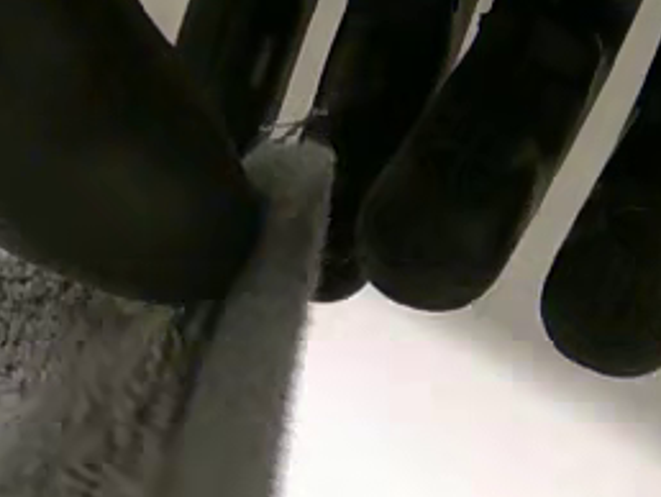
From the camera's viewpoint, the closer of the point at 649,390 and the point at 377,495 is the point at 377,495.
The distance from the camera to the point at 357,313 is 0.725 m.
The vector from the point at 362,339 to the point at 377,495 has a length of 0.180 m.
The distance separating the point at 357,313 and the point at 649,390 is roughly 0.215 m.
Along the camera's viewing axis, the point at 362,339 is 0.691 m out.
